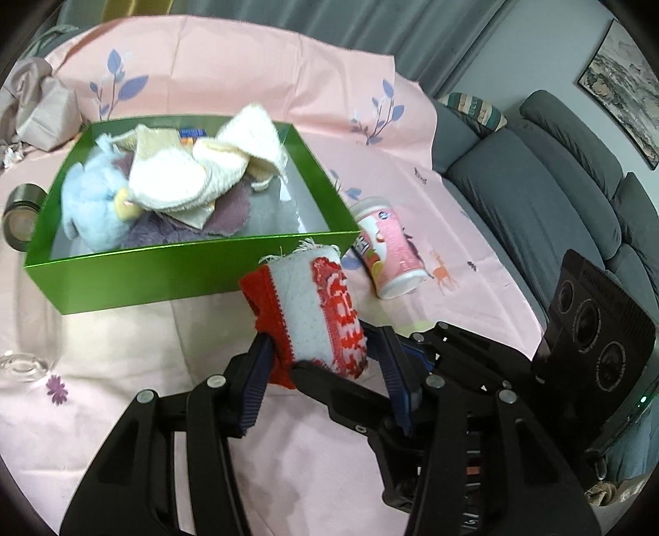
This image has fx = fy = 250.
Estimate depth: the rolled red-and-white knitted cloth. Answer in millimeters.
102 millimeters
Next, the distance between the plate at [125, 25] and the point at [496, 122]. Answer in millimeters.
no plate in view
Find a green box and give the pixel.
[165, 268]
